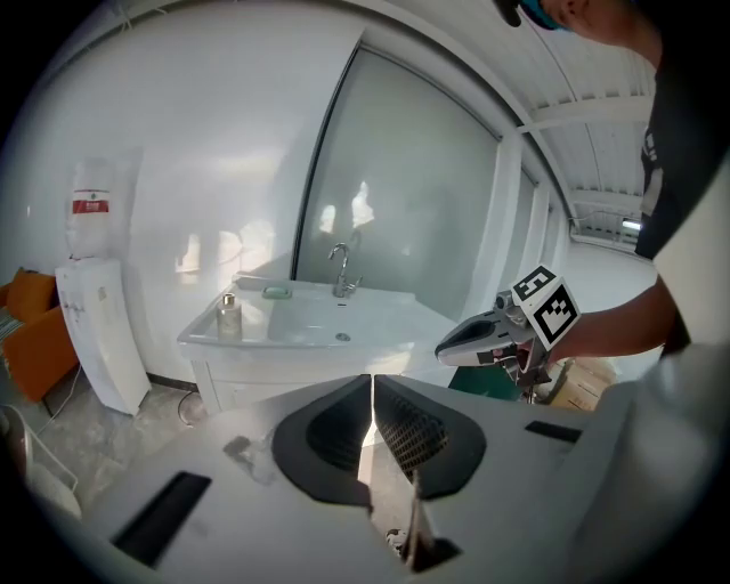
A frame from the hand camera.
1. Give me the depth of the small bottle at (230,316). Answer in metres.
0.370 m
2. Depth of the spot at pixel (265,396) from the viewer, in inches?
16.0 in
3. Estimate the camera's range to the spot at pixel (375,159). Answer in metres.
0.889 m
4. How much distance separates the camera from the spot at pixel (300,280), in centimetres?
94.8 cm
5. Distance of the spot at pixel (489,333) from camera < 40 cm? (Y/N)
Y
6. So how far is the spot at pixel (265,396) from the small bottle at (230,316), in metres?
0.247 m
